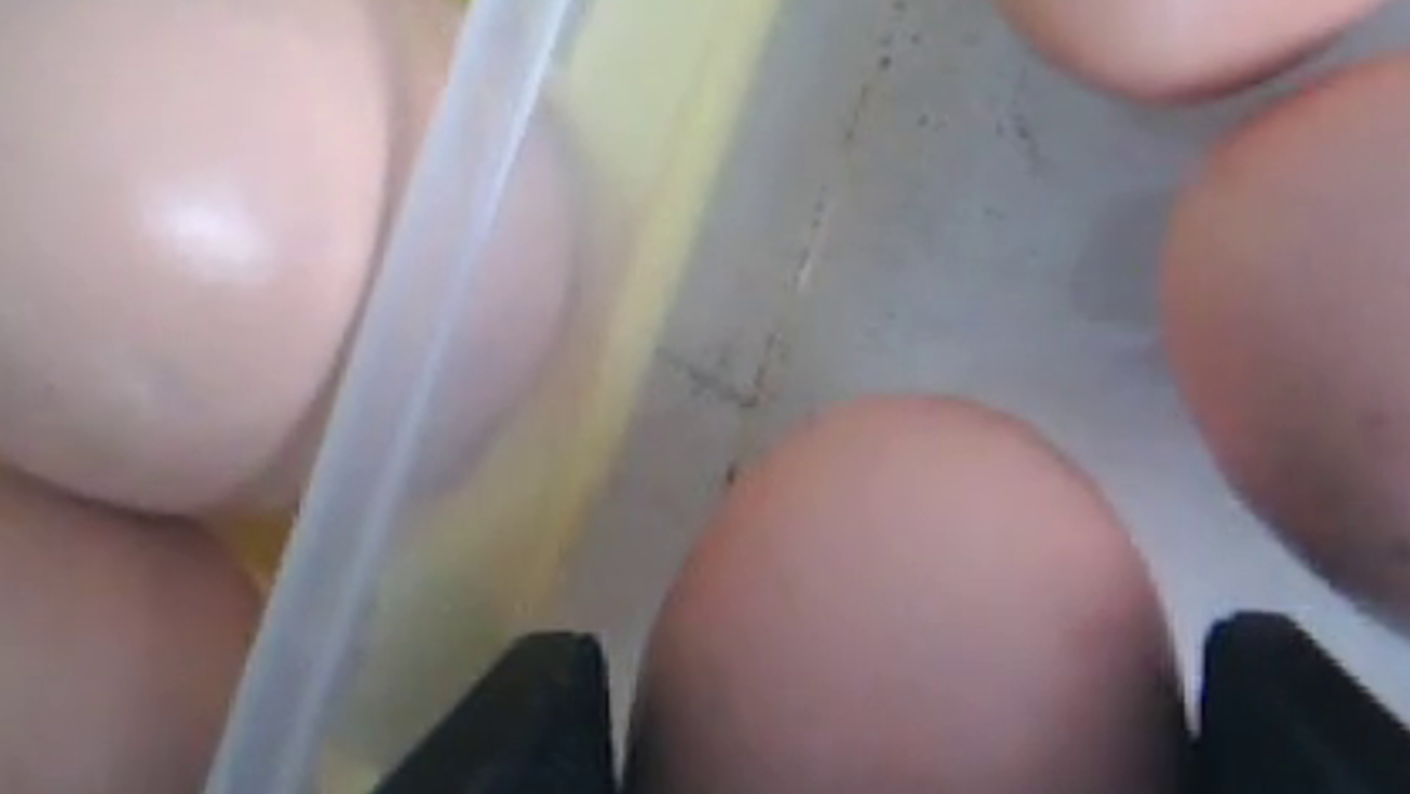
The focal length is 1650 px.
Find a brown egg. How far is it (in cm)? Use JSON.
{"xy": [903, 788], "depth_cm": 9.9}
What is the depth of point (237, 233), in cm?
10.4
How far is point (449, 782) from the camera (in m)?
0.094
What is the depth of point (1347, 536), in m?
0.109
